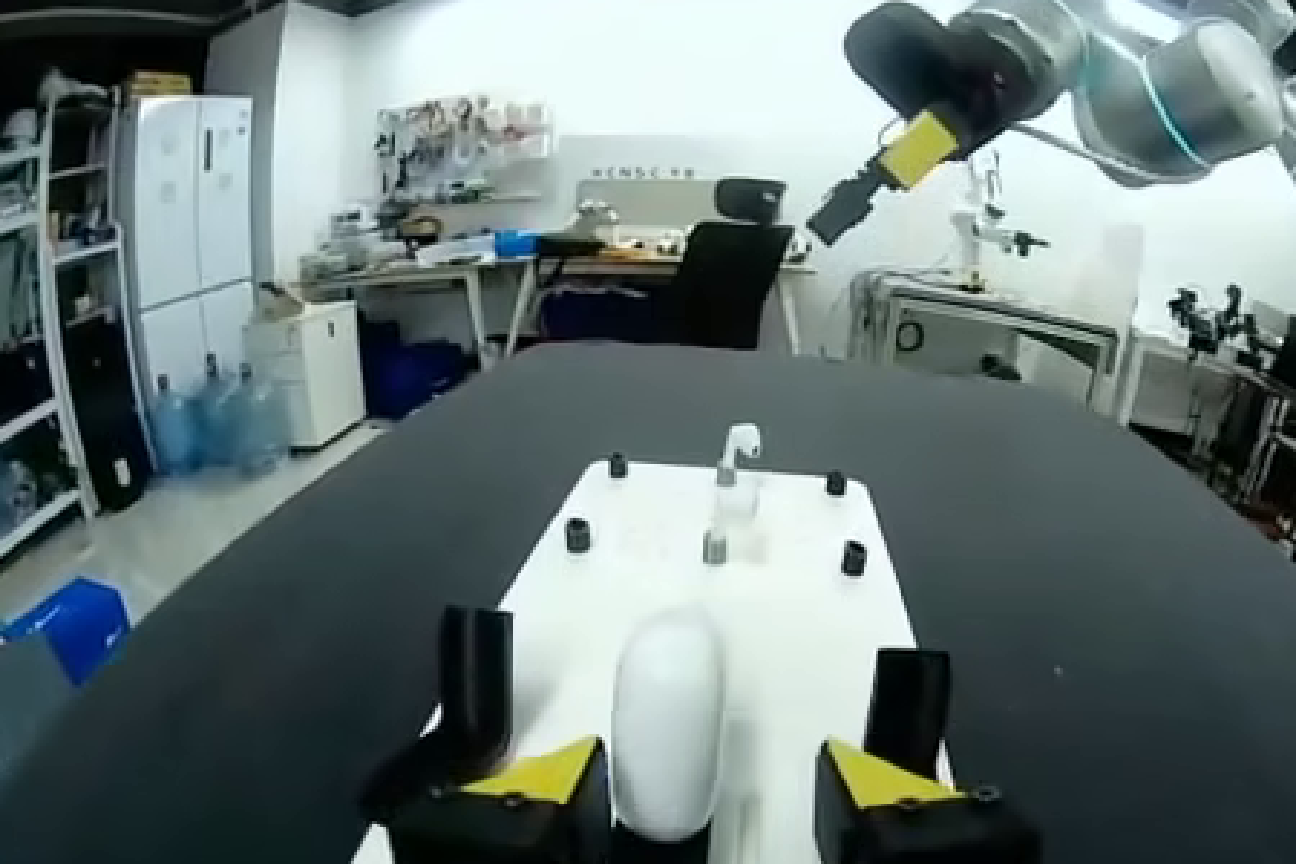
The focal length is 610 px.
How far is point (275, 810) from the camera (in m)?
0.130
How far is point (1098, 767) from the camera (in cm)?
16.7
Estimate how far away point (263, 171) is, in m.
2.188
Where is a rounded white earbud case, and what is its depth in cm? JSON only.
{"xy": [666, 724], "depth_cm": 11.3}
